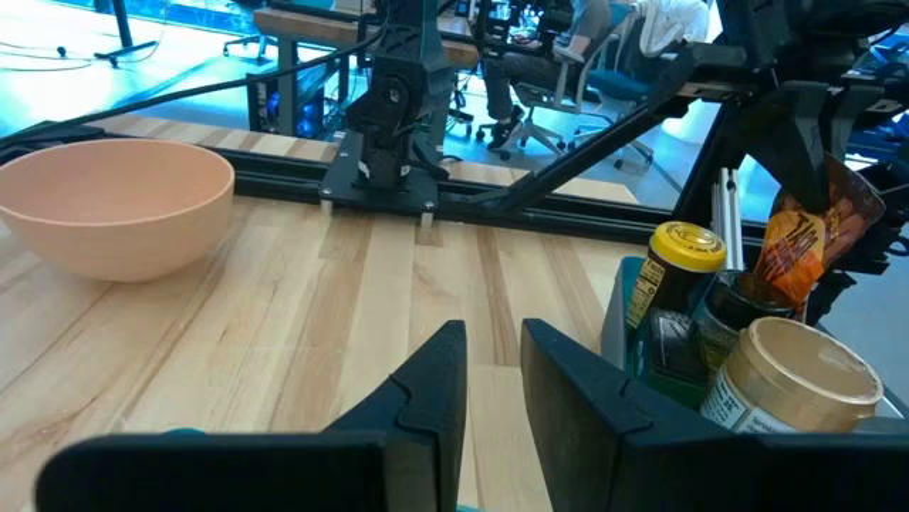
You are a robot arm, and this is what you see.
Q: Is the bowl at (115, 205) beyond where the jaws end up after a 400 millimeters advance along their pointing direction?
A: No.
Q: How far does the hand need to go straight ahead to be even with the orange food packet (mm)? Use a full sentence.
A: The fingertips would come level with the orange food packet after a forward move of 181 millimeters.
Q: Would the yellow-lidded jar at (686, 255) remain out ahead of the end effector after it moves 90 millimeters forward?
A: Yes.
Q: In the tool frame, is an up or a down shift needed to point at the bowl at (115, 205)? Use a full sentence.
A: To aim directly at the bowl at (115, 205), the end effector must shift, in its own frame, down.
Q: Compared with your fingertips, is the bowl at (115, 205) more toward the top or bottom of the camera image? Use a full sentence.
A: The bowl at (115, 205) is nearer the top of the camera image than the fingertips.
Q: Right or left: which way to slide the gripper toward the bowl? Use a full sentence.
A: Relative to the gripper, the bowl is on the left.
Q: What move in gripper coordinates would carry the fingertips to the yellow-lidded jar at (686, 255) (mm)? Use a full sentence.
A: The fingertips will meet the yellow-lidded jar at (686, 255) after a gripper-frame move of 144 millimeters right, 46 millimeters down and 196 millimeters forward.
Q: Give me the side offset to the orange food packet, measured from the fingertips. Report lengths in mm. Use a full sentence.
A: Compared with the fingertips, the orange food packet sits off to the side by 214 millimeters right.
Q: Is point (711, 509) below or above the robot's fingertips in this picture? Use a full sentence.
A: Point (711, 509) appears below the robot's fingertips in the picture.
